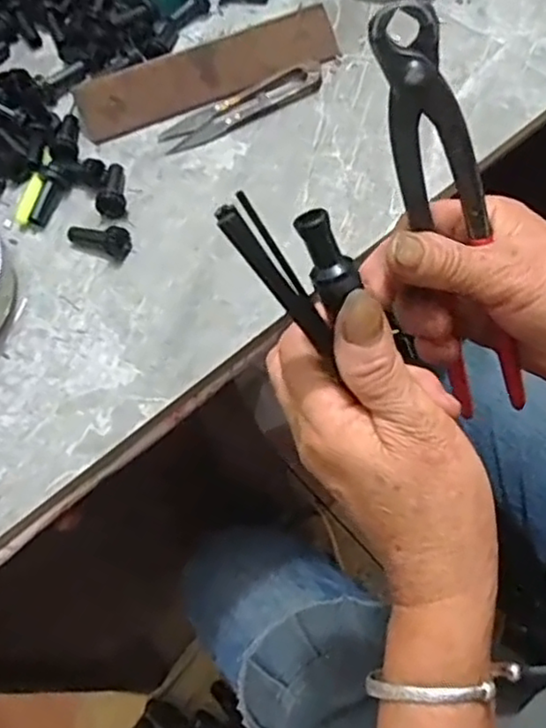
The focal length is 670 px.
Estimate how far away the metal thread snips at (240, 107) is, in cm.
45.4
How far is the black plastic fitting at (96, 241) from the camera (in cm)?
40.5
